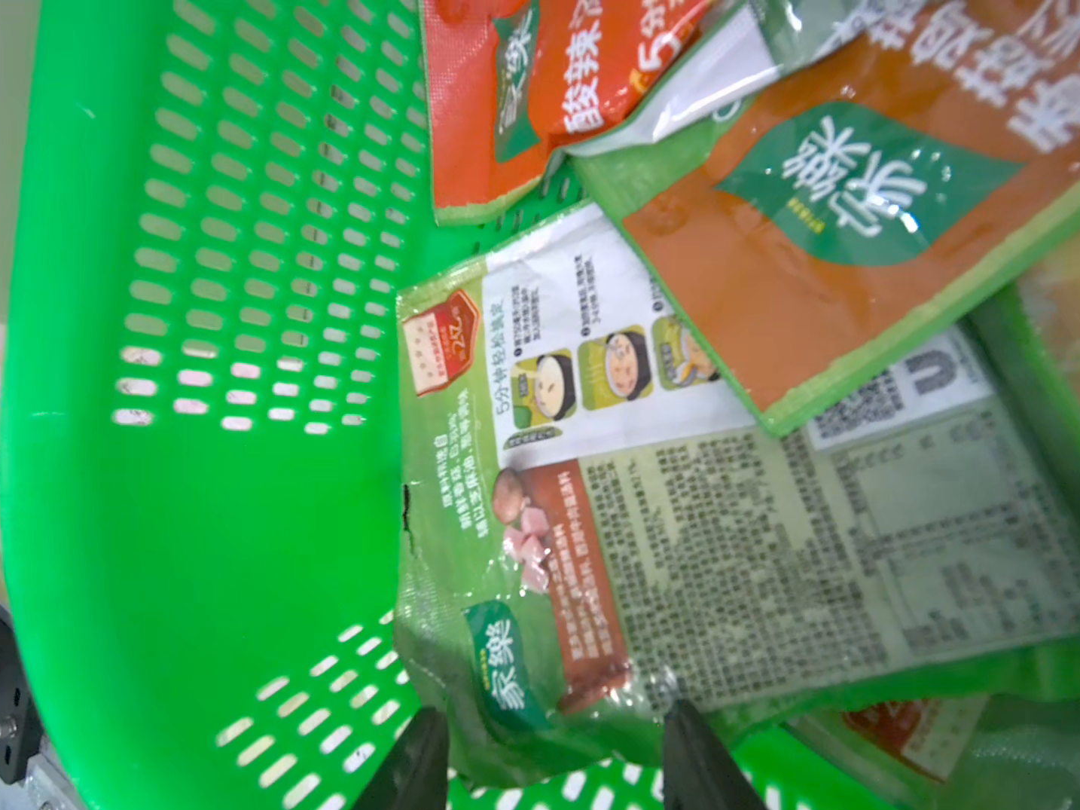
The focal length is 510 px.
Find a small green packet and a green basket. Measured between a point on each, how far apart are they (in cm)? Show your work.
Small green packet: pixel (642, 554), depth ≈ 10.8 cm
Green basket: pixel (226, 230), depth ≈ 12.6 cm
Offset across the image ≈ 12.3 cm
Depth offset = 12.6 - 10.8 = 1.8 cm
Total distance = sqrt(offset across the image^2 + depth offset^2) = sqrt(12.3^2 + 1.8^2) = 12.4 cm
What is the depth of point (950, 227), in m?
0.085
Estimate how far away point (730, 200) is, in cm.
10.7
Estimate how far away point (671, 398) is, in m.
0.113
